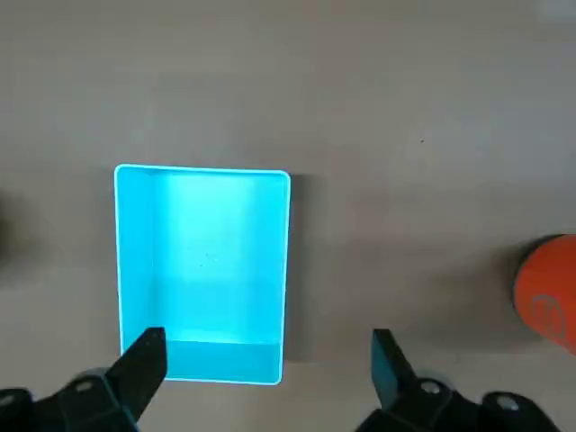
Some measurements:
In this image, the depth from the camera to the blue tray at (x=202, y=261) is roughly 59 cm.
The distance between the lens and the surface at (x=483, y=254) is 59 cm.
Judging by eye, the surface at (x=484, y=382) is 63 cm from the camera.
